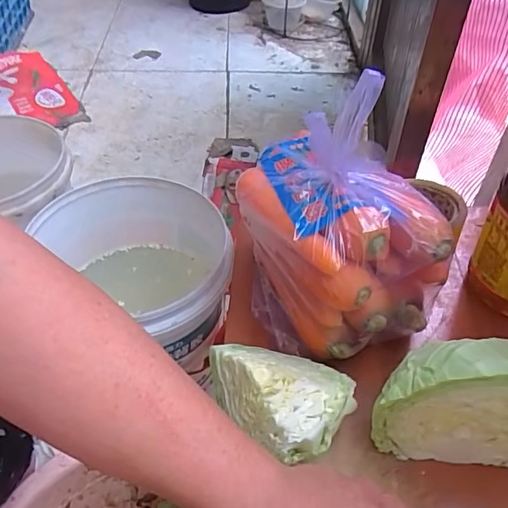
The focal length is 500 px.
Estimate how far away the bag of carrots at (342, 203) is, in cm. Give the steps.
Edges: (307, 115), (407, 335)
Physical size: about 22.0 cm
Apparent size = sqrt((407 - 307)^2 + (335 - 115)^2) = 242 px
Depth = focal length * physical size / apparent size = 500 * 22.0 / 242 = 45.5 cm
